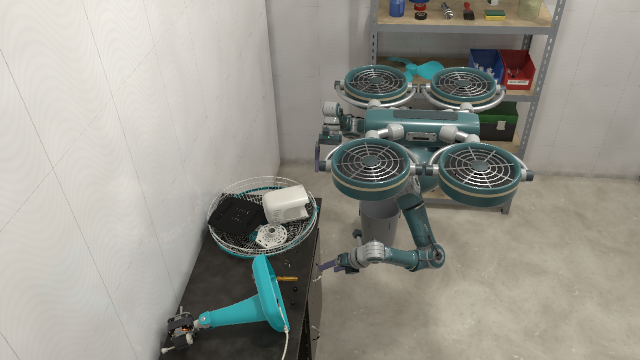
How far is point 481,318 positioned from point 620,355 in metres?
0.65

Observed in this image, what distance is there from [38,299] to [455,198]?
108.1 cm

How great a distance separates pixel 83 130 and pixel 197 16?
2.856 ft

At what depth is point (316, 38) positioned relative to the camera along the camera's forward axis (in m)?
3.13

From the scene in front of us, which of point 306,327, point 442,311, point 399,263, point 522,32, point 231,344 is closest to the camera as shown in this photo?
point 399,263

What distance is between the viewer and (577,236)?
311.0 cm

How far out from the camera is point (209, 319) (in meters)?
1.71

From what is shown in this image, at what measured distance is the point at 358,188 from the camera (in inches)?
58.90

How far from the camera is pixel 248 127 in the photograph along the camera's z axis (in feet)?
9.15

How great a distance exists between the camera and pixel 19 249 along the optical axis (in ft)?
3.38

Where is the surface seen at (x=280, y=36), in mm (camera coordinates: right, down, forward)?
(-238, -864, 3150)

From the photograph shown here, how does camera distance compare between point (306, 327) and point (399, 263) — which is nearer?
point (399, 263)

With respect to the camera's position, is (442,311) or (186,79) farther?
(442,311)

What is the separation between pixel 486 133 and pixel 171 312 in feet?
6.74

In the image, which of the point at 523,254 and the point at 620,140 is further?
the point at 620,140

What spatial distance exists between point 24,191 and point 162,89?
0.71 m

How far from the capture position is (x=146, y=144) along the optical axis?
1570 millimetres

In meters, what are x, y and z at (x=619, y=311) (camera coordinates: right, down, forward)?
(1.540, 0.676, 2.690)

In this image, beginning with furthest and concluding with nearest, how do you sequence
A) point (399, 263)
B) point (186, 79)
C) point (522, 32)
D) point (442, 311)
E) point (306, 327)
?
point (442, 311) → point (522, 32) → point (306, 327) → point (186, 79) → point (399, 263)

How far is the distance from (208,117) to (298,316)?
877mm

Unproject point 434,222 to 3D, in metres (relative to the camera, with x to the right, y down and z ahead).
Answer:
(0.708, 0.263, 3.236)

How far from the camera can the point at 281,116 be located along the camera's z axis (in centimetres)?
351.1

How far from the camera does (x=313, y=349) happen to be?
238.0 centimetres
